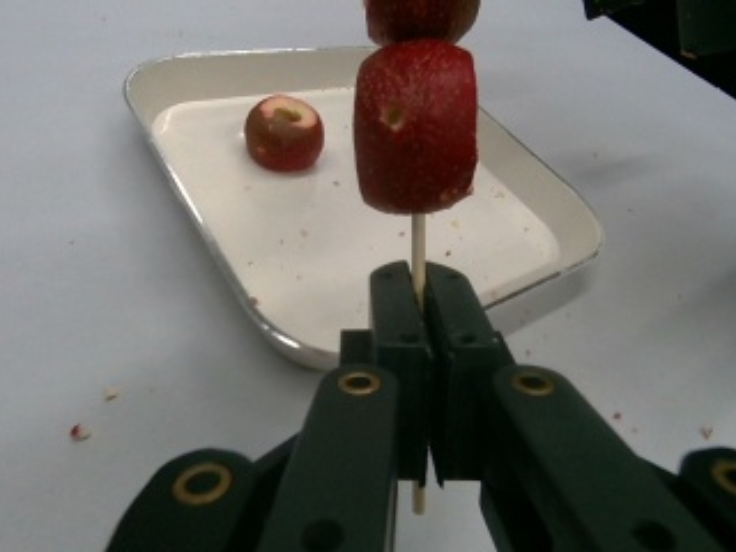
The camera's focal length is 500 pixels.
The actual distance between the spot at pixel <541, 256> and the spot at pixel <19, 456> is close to 180 millimeters.
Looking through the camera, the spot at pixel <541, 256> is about 201 millimeters away.
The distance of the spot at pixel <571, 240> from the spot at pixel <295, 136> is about 118 millimeters.
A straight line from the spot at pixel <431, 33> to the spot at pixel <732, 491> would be 76 millimeters long.
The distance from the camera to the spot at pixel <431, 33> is 84 millimeters.
